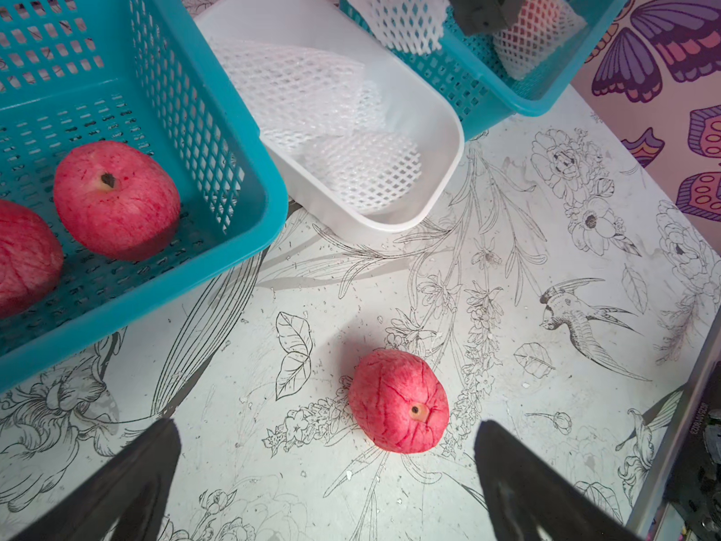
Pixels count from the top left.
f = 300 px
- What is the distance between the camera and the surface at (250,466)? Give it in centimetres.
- 21.9 cm, roughly.
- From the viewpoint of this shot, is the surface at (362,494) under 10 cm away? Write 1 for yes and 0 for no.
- 0
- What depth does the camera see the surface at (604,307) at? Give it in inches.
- Depth: 15.4 in.
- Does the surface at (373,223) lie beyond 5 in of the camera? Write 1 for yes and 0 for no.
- 1
